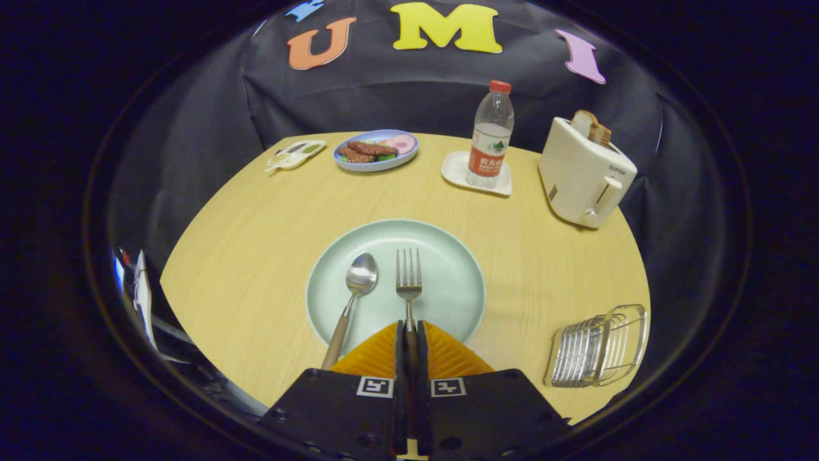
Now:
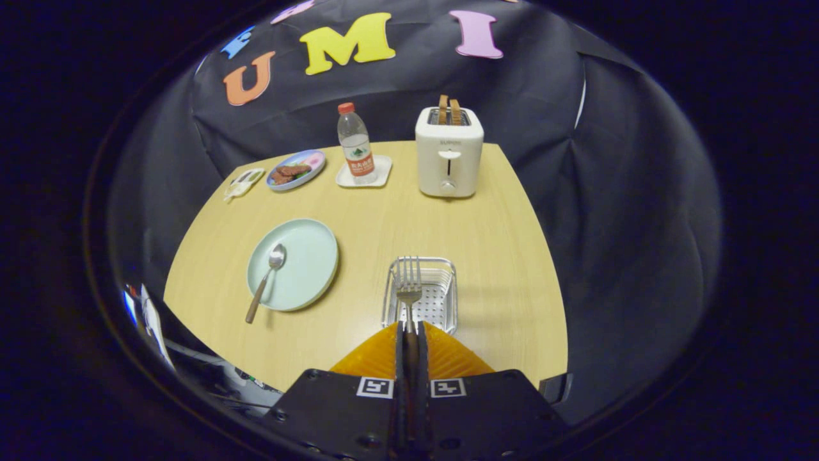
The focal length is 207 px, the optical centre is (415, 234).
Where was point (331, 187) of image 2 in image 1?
[435, 182]
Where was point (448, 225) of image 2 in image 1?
[584, 258]
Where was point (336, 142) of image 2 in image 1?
[419, 129]
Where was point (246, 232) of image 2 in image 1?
[295, 222]
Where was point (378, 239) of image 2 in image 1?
[522, 268]
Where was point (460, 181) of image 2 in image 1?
[601, 211]
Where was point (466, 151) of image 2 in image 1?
[624, 183]
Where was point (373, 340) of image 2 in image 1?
on the gripper
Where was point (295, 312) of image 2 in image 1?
hidden
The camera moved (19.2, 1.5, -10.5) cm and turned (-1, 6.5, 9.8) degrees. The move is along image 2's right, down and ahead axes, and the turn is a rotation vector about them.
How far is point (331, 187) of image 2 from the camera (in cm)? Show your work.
In image 1: (435, 182)
Lens distortion: too large to triangulate
Depth ≈ 49.1 cm
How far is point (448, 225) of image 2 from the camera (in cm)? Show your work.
In image 1: (584, 258)
Lens distortion: too large to triangulate
Depth ≈ 39.1 cm
